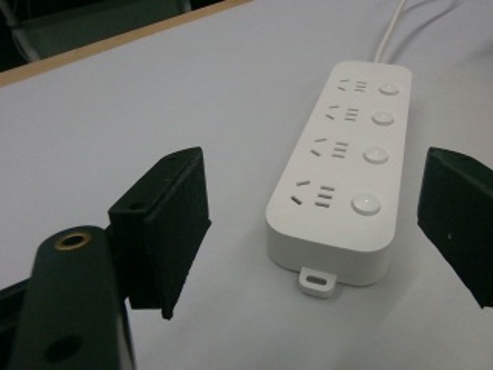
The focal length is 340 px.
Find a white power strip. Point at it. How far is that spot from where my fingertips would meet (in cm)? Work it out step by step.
Where the fingertips would meet: at (306, 170), depth ≈ 10.8 cm
White power strip: at (333, 204), depth ≈ 17.9 cm
Ahead = object depth - fingertip depth = 17.9 - 10.8 = 7.1 cm
Right of the fingertips ≈ 1.8 cm
Down from the fingertips ≈ 1.5 cm
Distance = sqrt(ahead^2 + right^2 + down^2) = sqrt(7.1^2 + 1.8^2 + 1.5^2) = 7.5 cm
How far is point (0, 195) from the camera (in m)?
0.24
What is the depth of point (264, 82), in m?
0.35
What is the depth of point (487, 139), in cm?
26.5
